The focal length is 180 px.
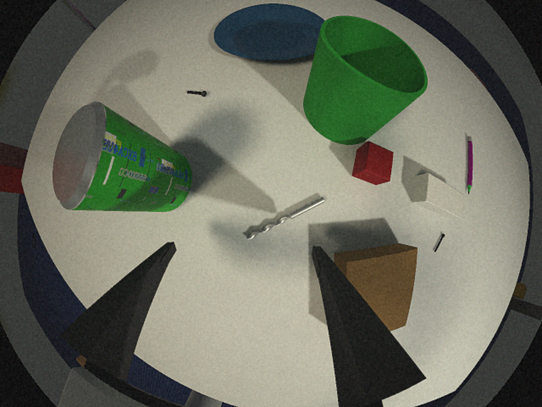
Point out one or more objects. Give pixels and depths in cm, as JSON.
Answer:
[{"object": "pen", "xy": [470, 164], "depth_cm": 16.2}, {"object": "mug", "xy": [353, 94], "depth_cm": 9.7}, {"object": "bolt", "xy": [198, 92], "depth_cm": 17.6}, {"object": "box", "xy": [383, 279], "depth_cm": 13.4}, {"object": "cube", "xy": [373, 164], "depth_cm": 14.3}, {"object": "plate", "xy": [269, 32], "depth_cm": 18.1}]

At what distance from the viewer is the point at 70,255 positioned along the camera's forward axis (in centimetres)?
17.8

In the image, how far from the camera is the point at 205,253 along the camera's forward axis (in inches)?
6.81

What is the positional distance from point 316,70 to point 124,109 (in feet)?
0.862

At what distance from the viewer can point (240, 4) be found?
19.2cm

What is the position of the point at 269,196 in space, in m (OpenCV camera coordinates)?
(-0.001, -0.007, 0.174)

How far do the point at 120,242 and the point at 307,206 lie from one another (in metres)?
0.230

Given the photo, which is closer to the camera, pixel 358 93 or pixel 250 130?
pixel 358 93

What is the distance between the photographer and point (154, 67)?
7.39 inches

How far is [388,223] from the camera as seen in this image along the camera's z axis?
17.0cm

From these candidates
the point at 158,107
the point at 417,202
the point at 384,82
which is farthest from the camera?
the point at 158,107

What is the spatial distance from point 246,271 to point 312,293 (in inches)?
2.82

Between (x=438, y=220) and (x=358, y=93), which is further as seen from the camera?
(x=438, y=220)

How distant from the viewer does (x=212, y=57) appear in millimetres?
185

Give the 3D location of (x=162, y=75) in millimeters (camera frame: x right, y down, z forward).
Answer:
(-156, -182, 186)

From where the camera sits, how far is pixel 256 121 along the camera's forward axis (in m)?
0.178

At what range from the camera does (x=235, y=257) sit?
0.565ft

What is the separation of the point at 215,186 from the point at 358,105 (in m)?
0.145
